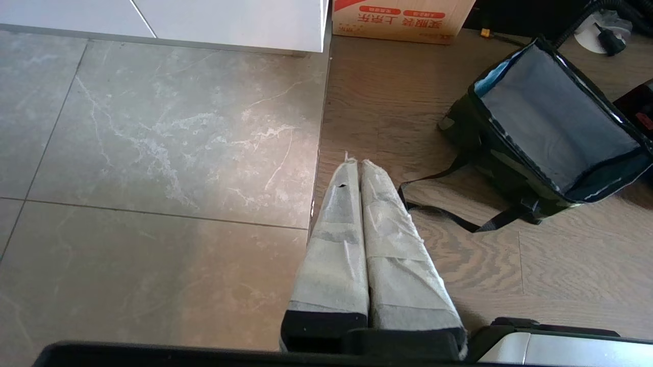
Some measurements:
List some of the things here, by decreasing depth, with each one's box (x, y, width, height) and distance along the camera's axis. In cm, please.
- black power plug: [594, 22, 32, 35], 82.6 cm
- cardboard box: [332, 0, 143, 44], 77.7 cm
- dark green cooler bag: [398, 39, 255, 193], 75.1 cm
- white cabinet: [135, 0, 193, 52], 63.9 cm

